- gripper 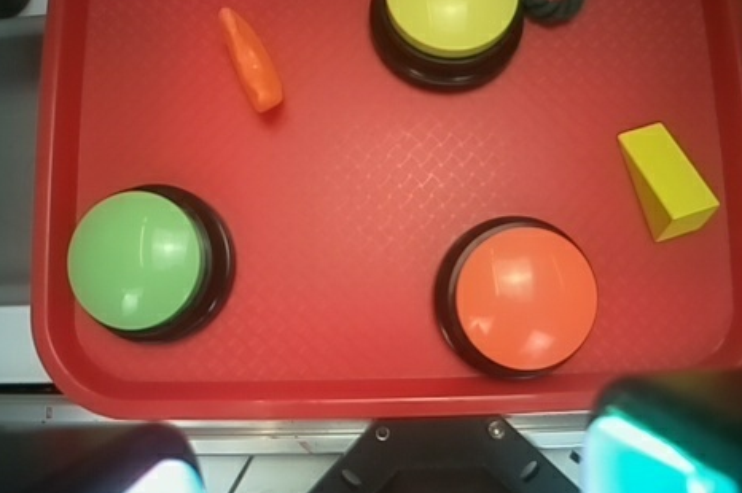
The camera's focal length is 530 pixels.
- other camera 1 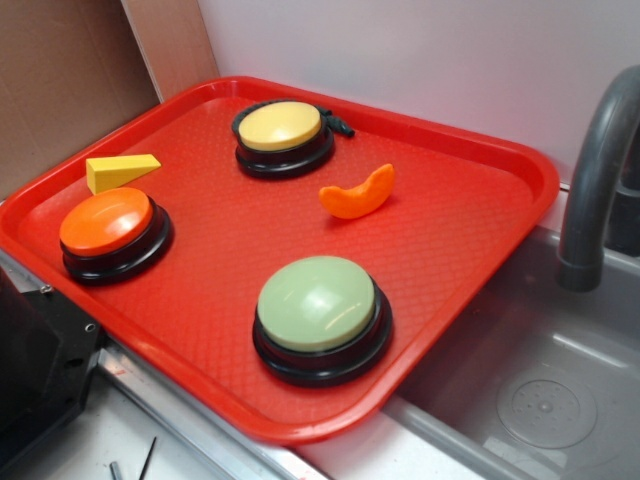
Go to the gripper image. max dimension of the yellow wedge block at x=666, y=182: 6.9 centimeters
